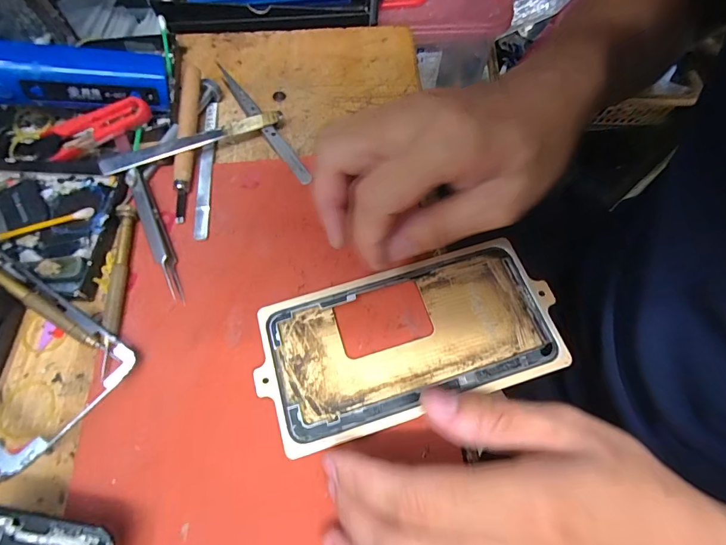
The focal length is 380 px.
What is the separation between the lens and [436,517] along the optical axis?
14.3 cm

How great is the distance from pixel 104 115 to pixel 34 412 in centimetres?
19.5

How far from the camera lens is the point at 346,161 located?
0.185m

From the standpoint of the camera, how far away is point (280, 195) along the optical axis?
0.271m

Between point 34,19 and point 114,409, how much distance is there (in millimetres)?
305

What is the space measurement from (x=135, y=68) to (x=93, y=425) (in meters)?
0.239

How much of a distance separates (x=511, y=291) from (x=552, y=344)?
1.50 inches

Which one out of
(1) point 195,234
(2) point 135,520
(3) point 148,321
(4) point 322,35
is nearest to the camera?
(2) point 135,520

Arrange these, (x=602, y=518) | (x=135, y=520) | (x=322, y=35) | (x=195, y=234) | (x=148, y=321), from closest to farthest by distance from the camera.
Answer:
1. (x=602, y=518)
2. (x=135, y=520)
3. (x=148, y=321)
4. (x=195, y=234)
5. (x=322, y=35)

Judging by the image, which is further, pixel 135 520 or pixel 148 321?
pixel 148 321

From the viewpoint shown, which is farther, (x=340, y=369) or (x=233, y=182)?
(x=233, y=182)

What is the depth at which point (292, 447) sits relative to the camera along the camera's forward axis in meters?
0.198

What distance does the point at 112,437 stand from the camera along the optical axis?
0.205 meters

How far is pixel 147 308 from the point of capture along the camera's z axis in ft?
0.773

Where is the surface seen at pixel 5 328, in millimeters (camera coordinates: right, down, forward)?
(-210, 33, 225)

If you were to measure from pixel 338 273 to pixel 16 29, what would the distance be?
12.76 inches

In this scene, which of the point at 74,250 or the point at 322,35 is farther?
the point at 322,35

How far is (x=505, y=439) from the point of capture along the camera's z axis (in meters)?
0.168

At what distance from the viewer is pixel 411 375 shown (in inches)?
8.53

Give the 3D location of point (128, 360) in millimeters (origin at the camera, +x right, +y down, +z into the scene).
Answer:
(-131, 49, 214)

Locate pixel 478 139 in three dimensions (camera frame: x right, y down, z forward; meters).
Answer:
(0.050, -0.057, 0.165)

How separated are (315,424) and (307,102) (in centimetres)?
24.6

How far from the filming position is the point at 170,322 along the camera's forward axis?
0.231 m
